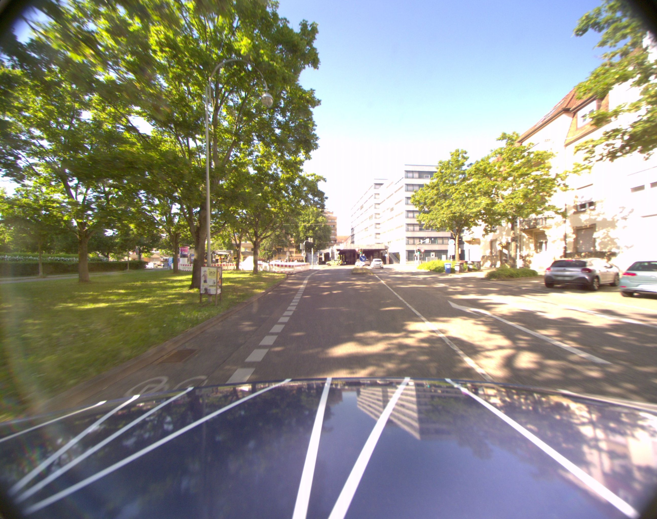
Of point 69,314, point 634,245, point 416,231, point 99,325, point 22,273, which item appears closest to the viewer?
point 99,325

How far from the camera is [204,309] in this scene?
722 centimetres

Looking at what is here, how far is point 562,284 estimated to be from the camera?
10837 millimetres

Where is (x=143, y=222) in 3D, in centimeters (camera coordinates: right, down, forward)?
(-557, -117, 688)

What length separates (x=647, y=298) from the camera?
8.94 metres

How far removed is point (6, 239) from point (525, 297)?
9394 centimetres

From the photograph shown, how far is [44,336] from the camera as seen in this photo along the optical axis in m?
4.93

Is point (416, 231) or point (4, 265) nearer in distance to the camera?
point (4, 265)

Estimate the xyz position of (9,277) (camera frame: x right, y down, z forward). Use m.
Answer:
(-27.59, 1.31, 19.89)

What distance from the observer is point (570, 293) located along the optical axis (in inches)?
413

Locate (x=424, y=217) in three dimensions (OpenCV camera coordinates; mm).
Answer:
(11290, -5379, 27549)

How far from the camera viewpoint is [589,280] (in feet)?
33.4

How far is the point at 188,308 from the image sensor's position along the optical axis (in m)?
7.58

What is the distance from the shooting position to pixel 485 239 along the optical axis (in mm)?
33116

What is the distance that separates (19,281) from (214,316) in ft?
75.3

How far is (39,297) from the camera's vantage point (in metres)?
10.2

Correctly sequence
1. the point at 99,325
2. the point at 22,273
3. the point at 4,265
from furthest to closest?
1. the point at 22,273
2. the point at 4,265
3. the point at 99,325

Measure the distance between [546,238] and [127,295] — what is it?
3282cm

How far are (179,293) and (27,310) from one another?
4.26 m

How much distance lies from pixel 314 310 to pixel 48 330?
6.49 metres

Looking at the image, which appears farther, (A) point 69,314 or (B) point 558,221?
(B) point 558,221

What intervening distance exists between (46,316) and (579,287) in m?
20.0

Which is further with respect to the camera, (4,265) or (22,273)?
(22,273)
